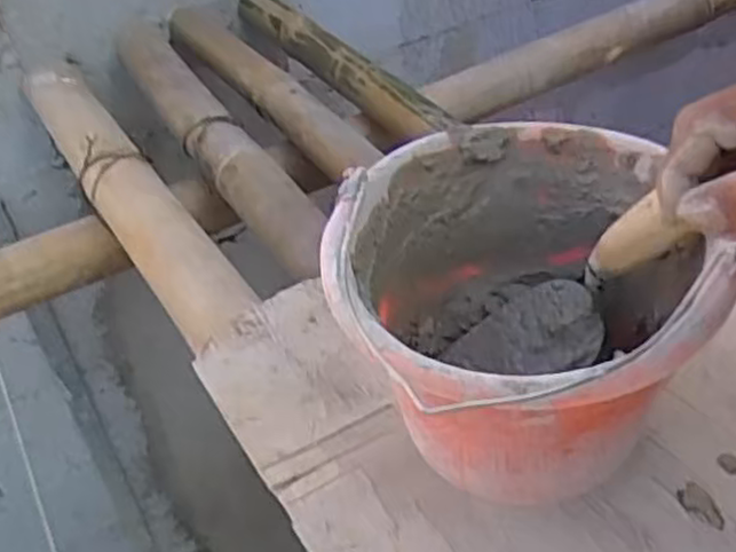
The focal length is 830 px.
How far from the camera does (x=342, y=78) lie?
3.551ft

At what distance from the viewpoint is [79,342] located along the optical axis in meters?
1.535

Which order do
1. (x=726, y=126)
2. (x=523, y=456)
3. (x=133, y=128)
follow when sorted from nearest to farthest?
(x=726, y=126) → (x=523, y=456) → (x=133, y=128)

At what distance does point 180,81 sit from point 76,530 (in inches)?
43.08

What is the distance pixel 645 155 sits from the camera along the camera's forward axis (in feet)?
1.748

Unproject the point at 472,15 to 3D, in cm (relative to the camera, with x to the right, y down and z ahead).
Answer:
(19.8, -49.5, 157.2)

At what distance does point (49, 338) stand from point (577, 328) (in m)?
1.193

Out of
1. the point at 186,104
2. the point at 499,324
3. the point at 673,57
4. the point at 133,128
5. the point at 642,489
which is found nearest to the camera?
the point at 642,489

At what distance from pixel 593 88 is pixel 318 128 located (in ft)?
3.041

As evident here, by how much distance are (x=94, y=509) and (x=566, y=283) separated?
1468 millimetres

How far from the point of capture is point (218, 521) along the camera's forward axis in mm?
1936

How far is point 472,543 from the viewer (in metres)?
0.500

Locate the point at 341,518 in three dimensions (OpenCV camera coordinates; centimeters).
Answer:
(-1.6, 15.1, 52.1)

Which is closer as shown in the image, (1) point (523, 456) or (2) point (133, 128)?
(1) point (523, 456)

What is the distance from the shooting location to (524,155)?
1.877ft

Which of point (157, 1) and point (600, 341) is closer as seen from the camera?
point (600, 341)

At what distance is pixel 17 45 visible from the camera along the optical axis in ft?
4.053

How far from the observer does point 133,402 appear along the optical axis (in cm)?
166.3

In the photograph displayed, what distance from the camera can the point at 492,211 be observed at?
0.588m

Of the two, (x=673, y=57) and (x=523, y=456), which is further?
(x=673, y=57)

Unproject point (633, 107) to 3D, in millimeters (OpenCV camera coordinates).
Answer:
(572, -364, 1762)

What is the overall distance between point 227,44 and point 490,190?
0.688 meters

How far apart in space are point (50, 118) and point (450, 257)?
28.67 inches
